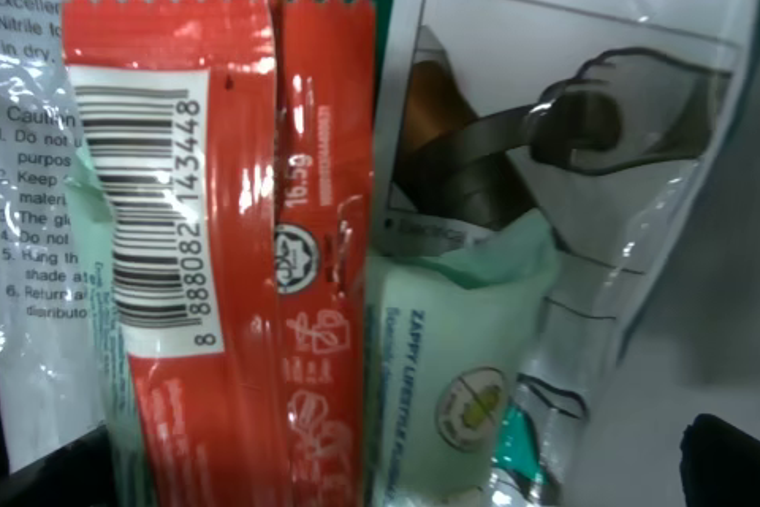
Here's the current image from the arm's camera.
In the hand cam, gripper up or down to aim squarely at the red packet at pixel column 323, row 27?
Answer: Seen from the hand camera, aiming at the red packet at pixel column 323, row 27 calls for a shift up.
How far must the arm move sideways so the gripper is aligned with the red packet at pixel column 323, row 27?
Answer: Relative to the jaws, the side-to-side position of the red packet at pixel column 323, row 27 is 0.9 cm to the left.
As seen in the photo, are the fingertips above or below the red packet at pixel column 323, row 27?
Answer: The fingertips appear below the red packet at pixel column 323, row 27 in the photo.
